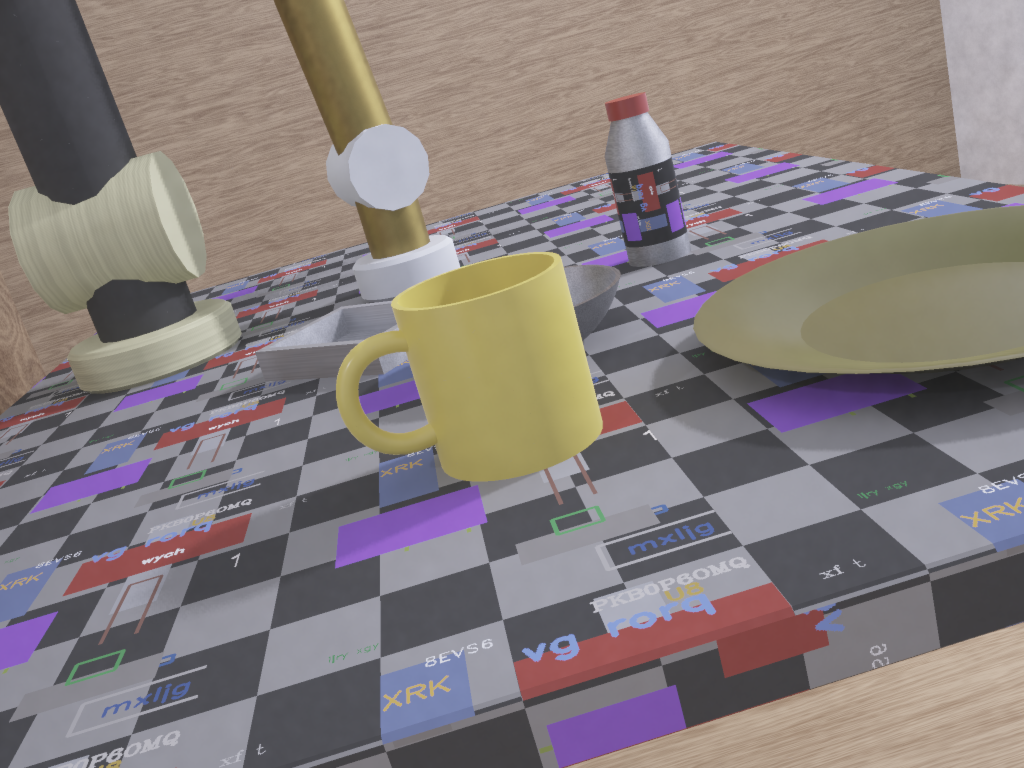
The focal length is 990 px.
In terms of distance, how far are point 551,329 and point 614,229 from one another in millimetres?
493

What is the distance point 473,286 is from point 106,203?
1.419ft

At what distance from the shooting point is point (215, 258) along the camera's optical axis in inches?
105.47

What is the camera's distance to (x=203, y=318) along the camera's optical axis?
32.33 inches

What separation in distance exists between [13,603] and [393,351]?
0.207 meters

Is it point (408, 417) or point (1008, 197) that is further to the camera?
point (1008, 197)

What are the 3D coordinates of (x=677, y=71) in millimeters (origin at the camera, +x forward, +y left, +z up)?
(3080, -515, 972)

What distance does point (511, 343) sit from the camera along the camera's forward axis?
41.3 cm

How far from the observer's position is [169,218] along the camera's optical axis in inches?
31.52

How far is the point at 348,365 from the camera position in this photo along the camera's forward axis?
1.405 ft

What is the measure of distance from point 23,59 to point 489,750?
67.7 cm

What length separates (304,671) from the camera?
32.7 cm

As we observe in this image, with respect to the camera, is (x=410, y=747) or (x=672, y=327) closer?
(x=410, y=747)

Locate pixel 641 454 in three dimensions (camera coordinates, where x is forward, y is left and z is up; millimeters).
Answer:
(419, -55, -30)

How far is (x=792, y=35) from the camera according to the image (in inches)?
126.25

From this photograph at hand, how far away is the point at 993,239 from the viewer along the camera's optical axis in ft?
1.752

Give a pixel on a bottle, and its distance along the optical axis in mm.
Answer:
(644, 184), 708 mm

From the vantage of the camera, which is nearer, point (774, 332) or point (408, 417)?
point (774, 332)
